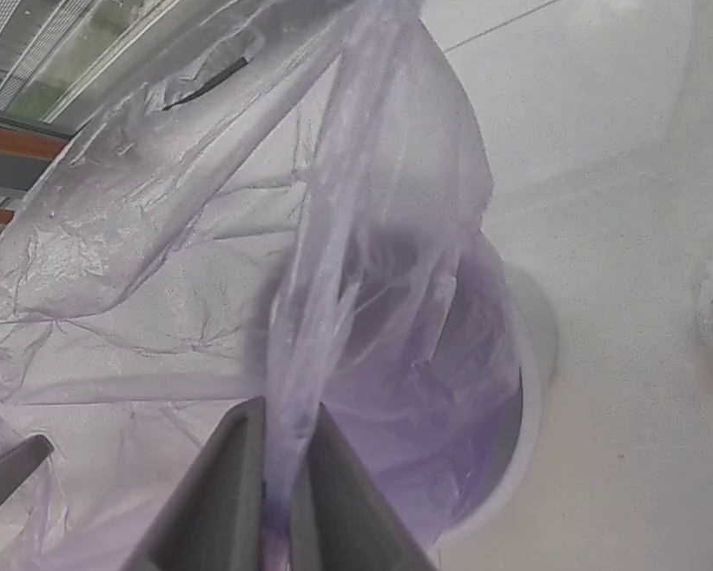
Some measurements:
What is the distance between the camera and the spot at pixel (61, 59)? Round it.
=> 65 centimetres
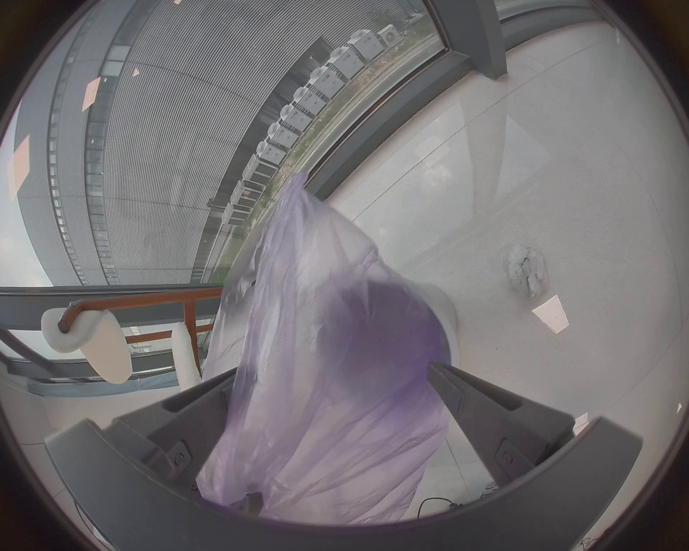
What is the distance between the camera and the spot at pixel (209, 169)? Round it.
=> 41 centimetres
